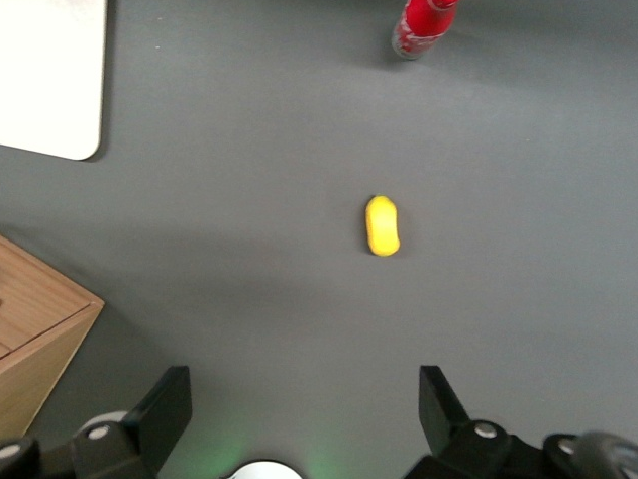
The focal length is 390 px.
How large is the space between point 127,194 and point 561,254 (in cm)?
65.1

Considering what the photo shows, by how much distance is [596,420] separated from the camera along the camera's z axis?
25.18 inches

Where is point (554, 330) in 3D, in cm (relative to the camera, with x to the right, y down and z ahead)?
(37.1, 14.4, 60.2)

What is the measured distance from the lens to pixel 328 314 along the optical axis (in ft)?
2.000

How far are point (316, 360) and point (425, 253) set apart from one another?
24.5 centimetres

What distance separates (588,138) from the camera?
53.0 cm

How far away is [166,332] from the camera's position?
0.628m

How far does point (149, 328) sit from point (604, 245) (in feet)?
2.334

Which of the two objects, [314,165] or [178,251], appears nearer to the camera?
[314,165]

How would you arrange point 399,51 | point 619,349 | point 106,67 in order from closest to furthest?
1. point 399,51
2. point 106,67
3. point 619,349

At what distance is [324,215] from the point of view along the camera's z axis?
0.571m

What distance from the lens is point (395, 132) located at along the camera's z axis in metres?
0.539

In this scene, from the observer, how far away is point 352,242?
0.579 metres

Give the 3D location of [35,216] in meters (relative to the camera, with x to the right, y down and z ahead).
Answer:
(-0.428, -0.034, 0.588)

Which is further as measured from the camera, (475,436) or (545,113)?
(545,113)

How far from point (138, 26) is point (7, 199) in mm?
324

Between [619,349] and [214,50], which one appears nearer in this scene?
[214,50]

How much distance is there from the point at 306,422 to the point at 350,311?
0.218m

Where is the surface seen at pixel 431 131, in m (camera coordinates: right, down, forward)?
(0.156, -0.149, 0.536)

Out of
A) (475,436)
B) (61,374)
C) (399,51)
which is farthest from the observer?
(61,374)

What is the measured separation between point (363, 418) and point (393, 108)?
1.636 ft

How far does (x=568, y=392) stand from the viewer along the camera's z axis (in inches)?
24.73

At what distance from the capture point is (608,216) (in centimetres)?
55.6
